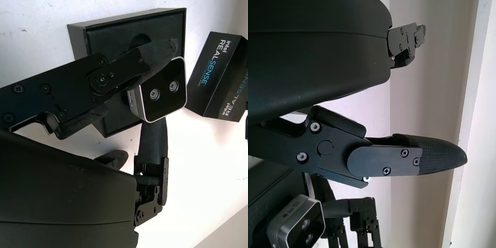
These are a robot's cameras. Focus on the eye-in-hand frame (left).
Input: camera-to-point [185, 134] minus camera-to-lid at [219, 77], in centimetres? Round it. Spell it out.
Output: Seven centimetres.
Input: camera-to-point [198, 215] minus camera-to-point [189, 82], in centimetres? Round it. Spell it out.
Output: Twenty-two centimetres.
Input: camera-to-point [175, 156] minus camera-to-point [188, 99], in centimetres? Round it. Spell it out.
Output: Six centimetres.
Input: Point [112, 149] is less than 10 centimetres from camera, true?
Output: No.
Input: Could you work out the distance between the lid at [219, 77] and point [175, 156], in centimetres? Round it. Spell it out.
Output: Fourteen centimetres.
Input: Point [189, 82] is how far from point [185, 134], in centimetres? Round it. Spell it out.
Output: Eight centimetres.
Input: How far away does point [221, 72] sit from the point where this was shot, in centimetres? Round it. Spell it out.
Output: Twenty-two centimetres.
